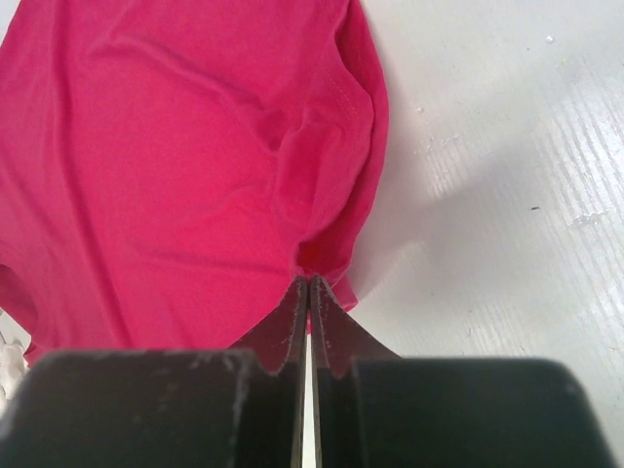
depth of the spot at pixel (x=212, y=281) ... 322 millimetres
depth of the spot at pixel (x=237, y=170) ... 289 millimetres
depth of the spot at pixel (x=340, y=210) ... 238 millimetres
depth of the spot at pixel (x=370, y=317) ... 261 millimetres
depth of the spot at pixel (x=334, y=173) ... 242 millimetres
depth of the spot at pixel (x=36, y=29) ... 376 millimetres
